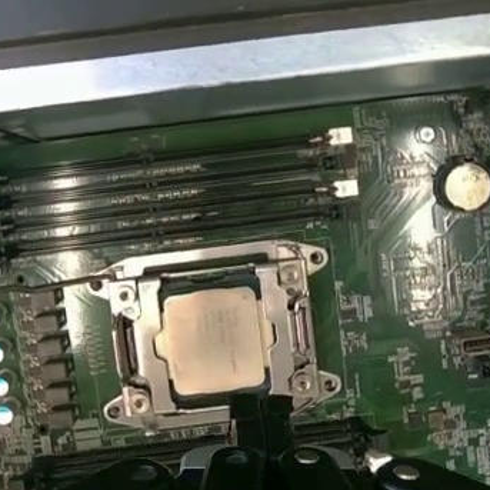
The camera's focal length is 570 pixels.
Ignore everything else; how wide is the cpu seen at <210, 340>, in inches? 1.8
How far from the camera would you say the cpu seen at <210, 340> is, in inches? 9.3
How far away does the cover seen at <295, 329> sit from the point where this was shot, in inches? 9.4
